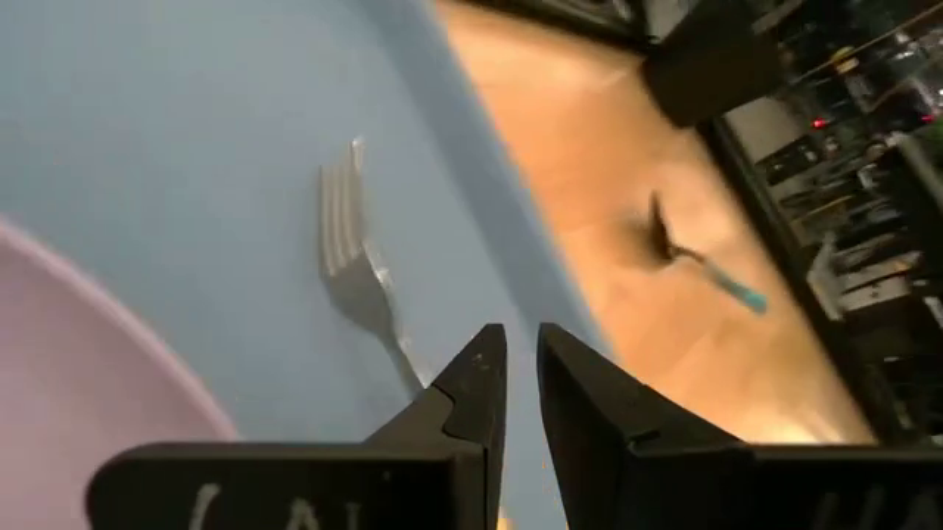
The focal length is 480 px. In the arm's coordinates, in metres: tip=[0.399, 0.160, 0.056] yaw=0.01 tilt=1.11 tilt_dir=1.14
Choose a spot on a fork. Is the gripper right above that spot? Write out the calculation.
Fork: pixel (355, 273)
Spot straight below the gripper: (377, 418)
Offset right in the image ≈ -0.018 m
Offset up in the image ≈ 0.043 m
Image right, in the arm's axes = (cos(yaw), sin(yaw)) = (cos(0.01), sin(0.01)) = (1.000, 0.010)
Image up, in the arm's axes = (-sin(yaw), cos(yaw)) = (-0.010, 1.000)
Move = offset right · image right + offset up · image up = -0.018 · (1.000, 0.010) + 0.043 · (-0.010, 1.000) = (-0.018, 0.043) m
Target = tip + move = (0.399, 0.160) + (-0.018, 0.043) = (0.381, 0.203) m
Length of the move = √((-0.018)² + 0.043²) = 0.047 m
Lined up (within 0.02 m)? 0.047 ≥ 0.02, so no
